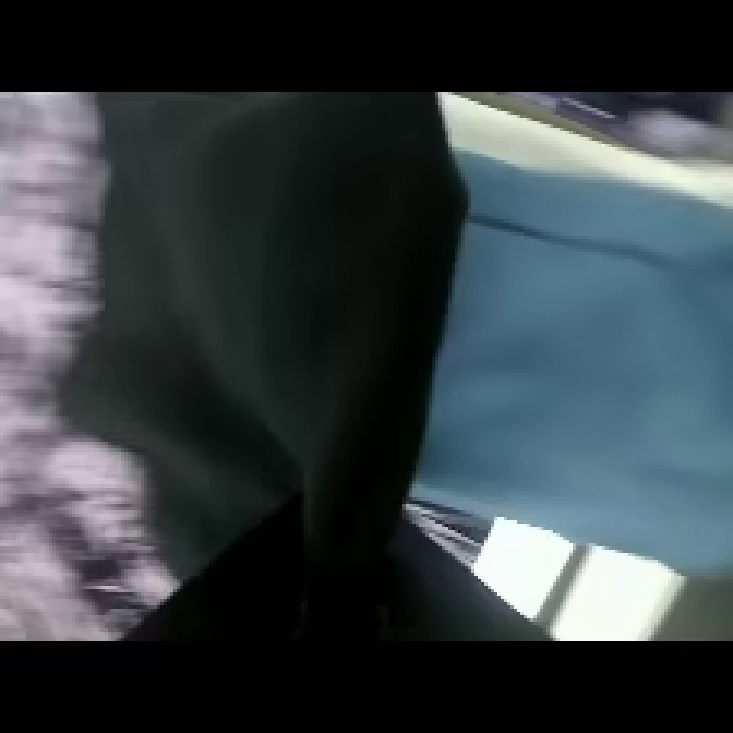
estimated depth of pixel (31,322)	54.8 cm.
lens-to-pixel (682,623) distance	43.9 cm.
distance from pixel (31,322) to pixel (682,623)	47.4 cm.
Euclidean distance pixel (463,613) to pixel (427,548)	2.4 cm.
camera-to-pixel (31,286) distance	53.8 cm.
more distant: pixel (31,207) or pixel (463,613)	Pixel (31,207).
depth to pixel (24,279)	53.8 cm.
